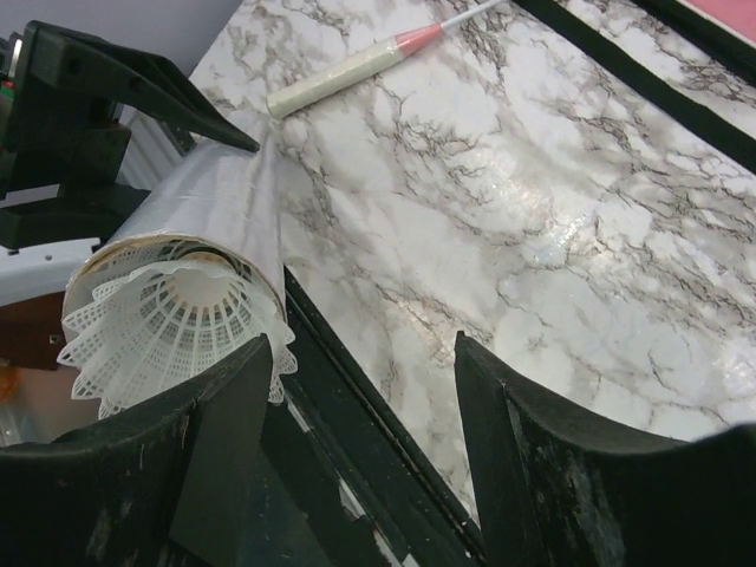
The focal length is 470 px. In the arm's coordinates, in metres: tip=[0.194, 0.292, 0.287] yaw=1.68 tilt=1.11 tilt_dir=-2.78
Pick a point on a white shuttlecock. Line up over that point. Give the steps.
White shuttlecock: pixel (158, 324)
Where the gripper would land: (520, 359)
Gap right in the picture: about -0.068 m
Gap up in the picture: about 0.010 m
Picture right, in the arm's axes = (cos(yaw), sin(yaw)) = (cos(1.68), sin(1.68)) = (-0.109, 0.994)
Picture up, in the arm's axes = (-sin(yaw), cos(yaw)) = (-0.994, -0.109)
Move = gap right * picture right + gap up * picture up = -0.068 * (-0.109, 0.994) + 0.010 * (-0.994, -0.109) = (-0.003, -0.069) m
Target = tip + move = (0.194, 0.292) + (-0.003, -0.069) = (0.191, 0.223) m
Length of the move = sqrt((-0.003)^2 + (-0.069)^2) = 0.069 m
Lined up already (within 0.02 m)? 0.069 >= 0.02, so no
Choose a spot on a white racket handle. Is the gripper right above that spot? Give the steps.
White racket handle: pixel (382, 56)
Where the gripper would land: (520, 359)
Gap right in the picture: about -0.110 m
Gap up in the picture: about 0.303 m
Picture right, in the arm's axes = (cos(yaw), sin(yaw)) = (cos(1.68), sin(1.68)) = (-0.109, 0.994)
Picture up, in the arm's axes = (-sin(yaw), cos(yaw)) = (-0.994, -0.109)
Move = gap right * picture right + gap up * picture up = -0.110 * (-0.109, 0.994) + 0.303 * (-0.994, -0.109) = (-0.289, -0.142) m
Target = tip + move = (0.194, 0.292) + (-0.289, -0.142) = (-0.095, 0.150) m
Length of the move = sqrt((-0.289)^2 + (-0.142)^2) = 0.322 m
Lined up (within 0.02 m)? 0.322 >= 0.02, so no
